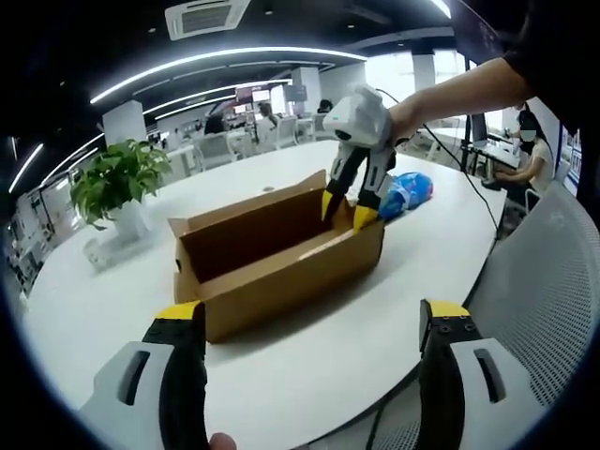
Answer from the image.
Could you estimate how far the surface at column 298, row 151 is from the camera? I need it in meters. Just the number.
1.07
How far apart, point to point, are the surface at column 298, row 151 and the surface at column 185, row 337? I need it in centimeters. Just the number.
109
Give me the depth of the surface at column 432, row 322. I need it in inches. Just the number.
3
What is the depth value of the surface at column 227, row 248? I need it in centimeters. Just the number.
32
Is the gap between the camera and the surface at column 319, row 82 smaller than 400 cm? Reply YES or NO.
NO
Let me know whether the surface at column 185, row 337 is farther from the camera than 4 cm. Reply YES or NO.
YES
